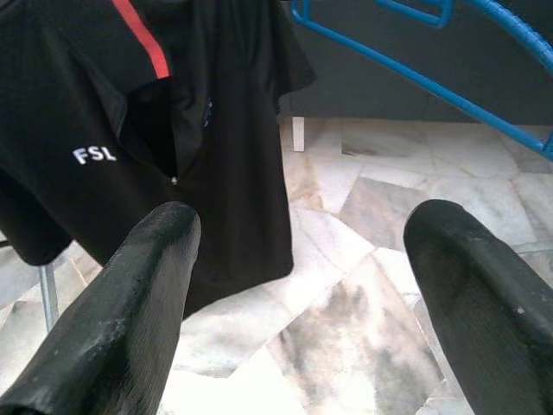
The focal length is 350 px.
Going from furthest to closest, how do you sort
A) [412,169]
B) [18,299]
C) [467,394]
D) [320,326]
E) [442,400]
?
[412,169], [18,299], [320,326], [442,400], [467,394]

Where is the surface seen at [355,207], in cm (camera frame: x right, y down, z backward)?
(22.0, -1.5, -102.3)

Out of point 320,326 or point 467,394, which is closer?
point 467,394

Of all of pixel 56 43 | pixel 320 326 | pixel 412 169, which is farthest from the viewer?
pixel 412 169

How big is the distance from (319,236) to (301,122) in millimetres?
378

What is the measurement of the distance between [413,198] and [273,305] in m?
0.520

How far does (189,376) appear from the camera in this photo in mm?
754

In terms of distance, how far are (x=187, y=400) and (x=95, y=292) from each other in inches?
30.70

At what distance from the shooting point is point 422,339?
0.770 m

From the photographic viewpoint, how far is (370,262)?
90.3 cm

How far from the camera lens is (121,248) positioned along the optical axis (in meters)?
0.073

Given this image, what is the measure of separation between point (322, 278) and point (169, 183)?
552mm

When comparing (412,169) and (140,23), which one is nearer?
(140,23)

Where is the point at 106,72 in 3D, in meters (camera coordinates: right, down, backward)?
(-0.153, -0.123, -0.302)

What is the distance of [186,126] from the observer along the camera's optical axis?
38.9 cm

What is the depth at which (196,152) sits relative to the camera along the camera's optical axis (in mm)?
419

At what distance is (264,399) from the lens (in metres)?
0.716

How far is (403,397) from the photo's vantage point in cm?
70.1

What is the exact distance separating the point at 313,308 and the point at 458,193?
563mm

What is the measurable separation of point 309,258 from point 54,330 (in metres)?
0.879

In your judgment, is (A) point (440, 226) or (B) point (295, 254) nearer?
(A) point (440, 226)

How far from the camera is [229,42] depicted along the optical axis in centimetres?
37.6

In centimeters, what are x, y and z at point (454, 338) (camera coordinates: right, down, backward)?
(3.8, 2.8, -7.6)
